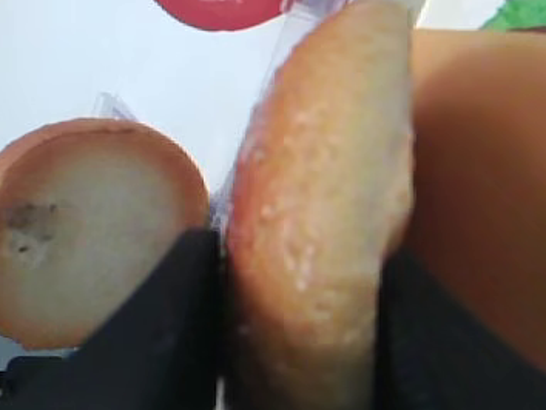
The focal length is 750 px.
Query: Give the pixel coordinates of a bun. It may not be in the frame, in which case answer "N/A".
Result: (316,224)
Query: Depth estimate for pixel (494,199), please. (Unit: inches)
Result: 5.7 inches
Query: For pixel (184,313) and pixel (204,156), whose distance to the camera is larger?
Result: Pixel (204,156)
